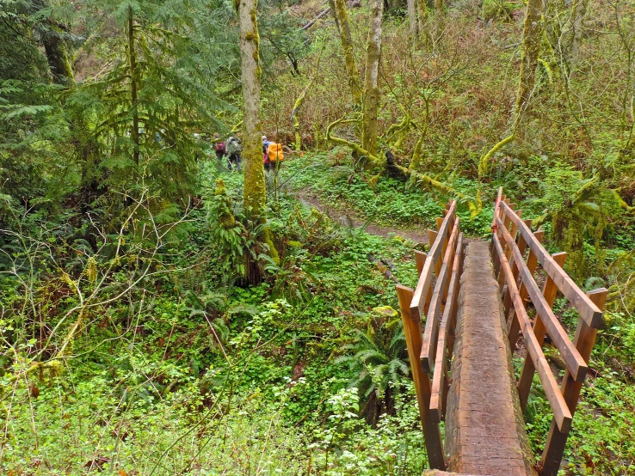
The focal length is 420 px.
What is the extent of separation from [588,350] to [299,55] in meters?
25.8

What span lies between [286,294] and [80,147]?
574 cm

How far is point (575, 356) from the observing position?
113 inches

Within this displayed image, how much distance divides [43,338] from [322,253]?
20.9 ft

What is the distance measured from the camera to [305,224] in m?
11.6

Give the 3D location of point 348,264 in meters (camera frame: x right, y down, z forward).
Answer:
(0.77, 0.66, 10.58)

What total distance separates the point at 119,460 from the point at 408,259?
320 inches

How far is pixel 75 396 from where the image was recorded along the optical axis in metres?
6.14

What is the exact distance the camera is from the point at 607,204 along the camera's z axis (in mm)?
9508

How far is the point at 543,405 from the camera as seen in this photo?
5902mm

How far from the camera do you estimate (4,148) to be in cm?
845

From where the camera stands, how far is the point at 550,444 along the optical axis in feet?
10.4

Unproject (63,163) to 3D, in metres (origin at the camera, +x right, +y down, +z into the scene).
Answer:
(-5.88, -1.72, 9.74)

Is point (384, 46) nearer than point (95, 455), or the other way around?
point (95, 455)

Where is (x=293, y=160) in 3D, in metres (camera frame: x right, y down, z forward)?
(-1.07, -3.52, 19.02)

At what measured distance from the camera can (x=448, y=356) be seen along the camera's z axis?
6387 millimetres

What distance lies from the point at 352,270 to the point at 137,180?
5.31 m

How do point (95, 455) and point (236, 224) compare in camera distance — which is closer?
point (95, 455)

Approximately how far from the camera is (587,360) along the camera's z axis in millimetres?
3025

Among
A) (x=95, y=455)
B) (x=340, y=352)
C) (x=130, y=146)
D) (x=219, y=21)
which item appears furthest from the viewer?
(x=219, y=21)

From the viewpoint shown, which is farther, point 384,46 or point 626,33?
point 384,46

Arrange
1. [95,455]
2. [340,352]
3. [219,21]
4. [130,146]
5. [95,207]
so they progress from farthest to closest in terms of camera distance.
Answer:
1. [219,21]
2. [95,207]
3. [130,146]
4. [340,352]
5. [95,455]

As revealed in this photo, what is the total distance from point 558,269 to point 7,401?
5927mm
